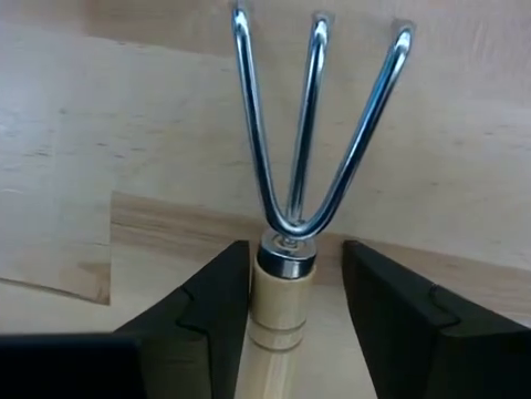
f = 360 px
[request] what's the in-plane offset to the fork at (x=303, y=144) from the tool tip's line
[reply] 0.1 inches to the left; 1.4 inches up
